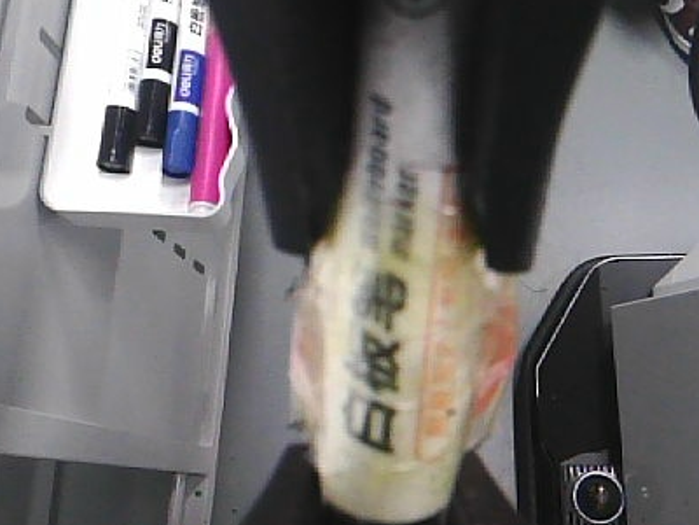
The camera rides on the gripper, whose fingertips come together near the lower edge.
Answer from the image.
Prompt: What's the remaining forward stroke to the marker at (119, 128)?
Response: 13 in

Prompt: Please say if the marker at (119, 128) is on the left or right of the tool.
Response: left

